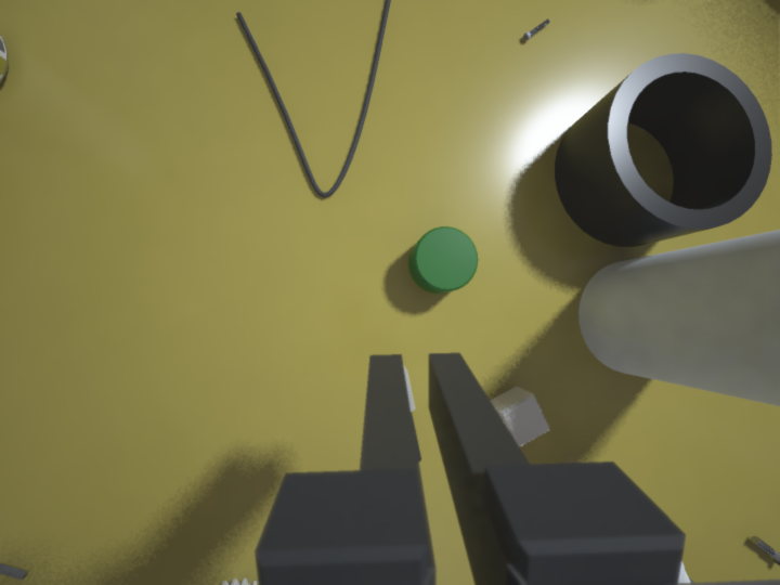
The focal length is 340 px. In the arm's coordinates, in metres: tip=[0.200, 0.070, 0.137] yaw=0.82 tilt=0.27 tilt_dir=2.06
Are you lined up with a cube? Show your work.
Cube: pixel (521, 415)
Where the gripper would land: (387, 350)
Error right in the image ≈ 0.072 m
Error up in the image ≈ -0.036 m
Image right, in the arm's axes = (cos(yaw), sin(yaw)) = (cos(0.82), sin(0.82)) = (0.682, 0.731)
Image up, in the arm's axes = (-sin(yaw), cos(yaw)) = (-0.731, 0.682)
Move = error right × image right + error up × image up = 0.072 × (0.682, 0.731) + (-0.036) × (-0.731, 0.682) = (0.075, 0.028) m
Goal = tip + move = (0.200, 0.070) + (0.075, 0.028) = (0.275, 0.098) m
Distance to move = √(0.075² + 0.028²) = 0.080 m
Lined up (within 0.02 m)? 0.080 ≥ 0.02, so no
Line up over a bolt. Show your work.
Bolt: pixel (535, 29)
Where the gripper would land: (387, 350)
Error right in the image ≈ 0.103 m
Error up in the image ≈ 0.207 m
Image right, in the arm's axes = (cos(yaw), sin(yaw)) = (cos(0.82), sin(0.82)) = (0.682, 0.731)
Image up, in the arm's axes = (-sin(yaw), cos(yaw)) = (-0.731, 0.682)
Move = error right × image right + error up × image up = 0.103 × (0.682, 0.731) + 0.207 × (-0.731, 0.682) = (-0.081, 0.216) m
Goal = tip + move = (0.200, 0.070) + (-0.081, 0.216) = (0.119, 0.286) m
Distance to move = √((-0.081)² + 0.216²) = 0.231 m
Lined up to begin with (within 0.02 m)? 0.231 ≥ 0.02, so no
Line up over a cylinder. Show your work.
Cylinder: pixel (443, 260)
Where the gripper would land: (387, 350)
Error right in the image ≈ 0.031 m
Error up in the image ≈ 0.051 m
Image right, in the arm's axes = (cos(yaw), sin(yaw)) = (cos(0.82), sin(0.82)) = (0.682, 0.731)
Image up, in the arm's axes = (-sin(yaw), cos(yaw)) = (-0.731, 0.682)
Move = error right × image right + error up × image up = 0.031 × (0.682, 0.731) + 0.051 × (-0.731, 0.682) = (-0.016, 0.057) m
Goal = tip + move = (0.200, 0.070) + (-0.016, 0.057) = (0.184, 0.127) m
Distance to move = √((-0.016)² + 0.057²) = 0.059 m
Lined up to begin with (within 0.02 m)? 0.059 ≥ 0.02, so no
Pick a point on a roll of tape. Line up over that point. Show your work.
Roll of tape: pixel (694, 142)
Where the gripper would land: (387, 350)
Error right in the image ≈ 0.197 m
Error up in the image ≈ 0.125 m
Image right, in the arm's axes = (cos(yaw), sin(yaw)) = (cos(0.82), sin(0.82)) = (0.682, 0.731)
Image up, in the arm's axes = (-sin(yaw), cos(yaw)) = (-0.731, 0.682)
Move = error right × image right + error up × image up = 0.197 × (0.682, 0.731) + 0.125 × (-0.731, 0.682) = (0.043, 0.229) m
Goal = tip + move = (0.200, 0.070) + (0.043, 0.229) = (0.243, 0.299) m
Distance to move = √(0.043² + 0.229²) = 0.233 m
Lined up to begin with (within 0.02 m)? 0.233 ≥ 0.02, so no
